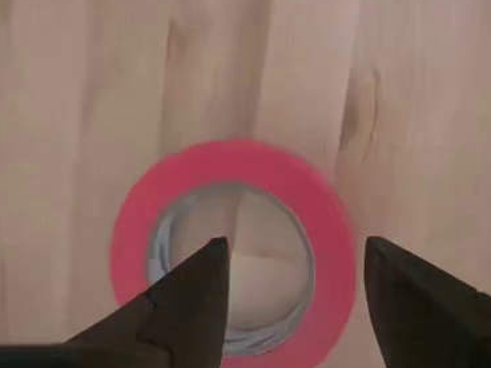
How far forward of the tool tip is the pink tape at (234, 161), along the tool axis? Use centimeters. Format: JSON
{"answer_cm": 8.9}

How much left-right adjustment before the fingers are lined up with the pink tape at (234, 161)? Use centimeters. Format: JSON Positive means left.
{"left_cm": 2.2}

